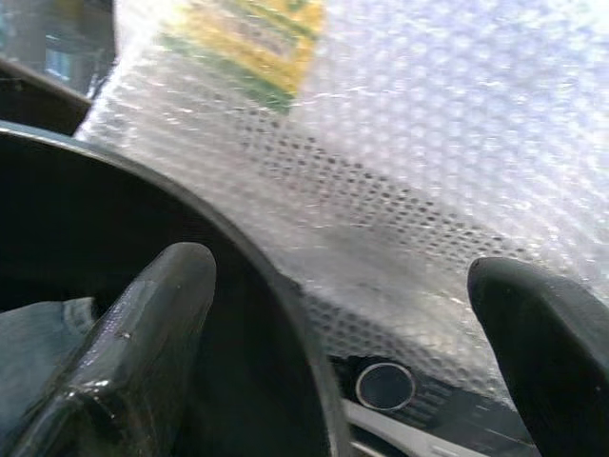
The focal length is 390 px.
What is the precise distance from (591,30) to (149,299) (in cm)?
18.6

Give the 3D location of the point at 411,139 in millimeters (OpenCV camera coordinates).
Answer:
(49, -43, 187)

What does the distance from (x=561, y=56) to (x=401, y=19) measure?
2.64 inches

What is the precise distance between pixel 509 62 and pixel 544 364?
135mm

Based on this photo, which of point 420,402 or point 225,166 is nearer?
point 225,166

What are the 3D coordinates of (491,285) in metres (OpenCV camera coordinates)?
(0.043, 0.014, 0.091)

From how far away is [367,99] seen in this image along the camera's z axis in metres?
0.181

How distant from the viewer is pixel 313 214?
8.96 inches

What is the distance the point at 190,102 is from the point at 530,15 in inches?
6.15

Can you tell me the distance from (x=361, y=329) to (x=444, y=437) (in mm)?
209

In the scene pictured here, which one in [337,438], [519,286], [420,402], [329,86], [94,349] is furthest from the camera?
[420,402]

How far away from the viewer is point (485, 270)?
0.094 m

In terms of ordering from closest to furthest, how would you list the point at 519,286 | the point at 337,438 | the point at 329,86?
the point at 519,286 → the point at 337,438 → the point at 329,86

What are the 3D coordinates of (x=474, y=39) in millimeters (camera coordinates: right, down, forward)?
(68, -78, 158)

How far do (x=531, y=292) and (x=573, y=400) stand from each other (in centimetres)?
2.0

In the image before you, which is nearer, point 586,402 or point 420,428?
point 586,402

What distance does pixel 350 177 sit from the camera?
0.208 metres

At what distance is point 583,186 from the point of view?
0.174 metres

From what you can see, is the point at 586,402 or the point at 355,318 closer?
the point at 586,402

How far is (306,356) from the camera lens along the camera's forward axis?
165 mm

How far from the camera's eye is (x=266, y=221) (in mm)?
236

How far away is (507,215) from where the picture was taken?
19.5cm

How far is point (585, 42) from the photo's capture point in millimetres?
153
